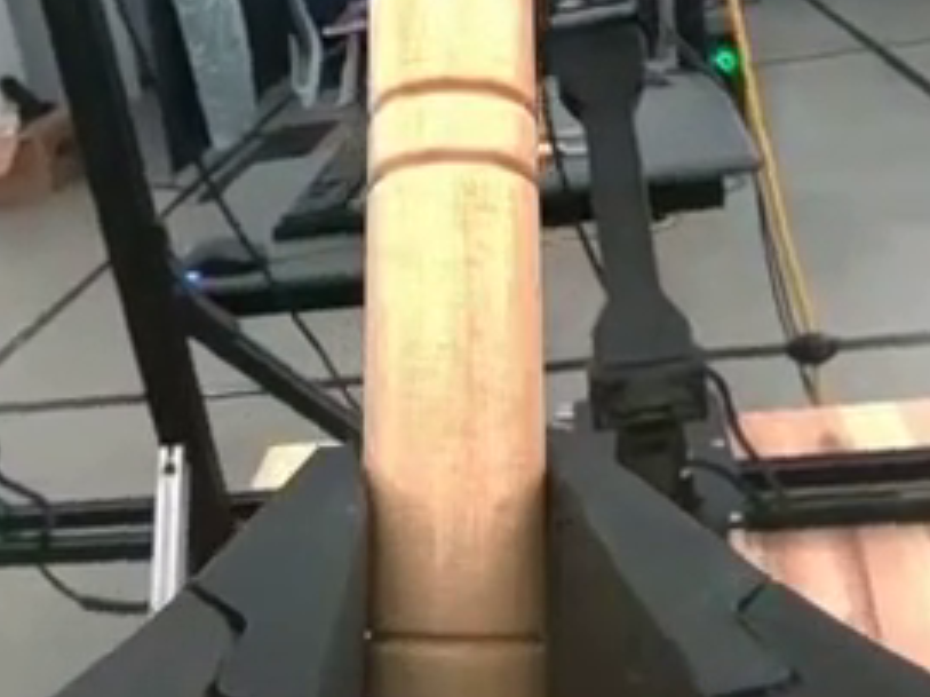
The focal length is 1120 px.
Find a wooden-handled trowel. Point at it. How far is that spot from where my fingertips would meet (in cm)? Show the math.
Where the fingertips would meet: at (445, 494), depth: about 10.9 cm
Wooden-handled trowel: at (447, 193), depth: about 9.9 cm
Ahead = object depth - fingertip depth = 9.9 - 10.9 = -1.0 cm
Right of the fingertips: about -0.1 cm
Down from the fingertips: about -2.8 cm
Straight-line distance = sqrt(ahead^2 + right^2 + down^2) = sqrt((-1.0)^2 + (-0.1)^2 + (-2.8)^2) = 3.0 cm
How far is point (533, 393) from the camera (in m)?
0.099
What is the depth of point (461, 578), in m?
0.092
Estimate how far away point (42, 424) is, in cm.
328.9
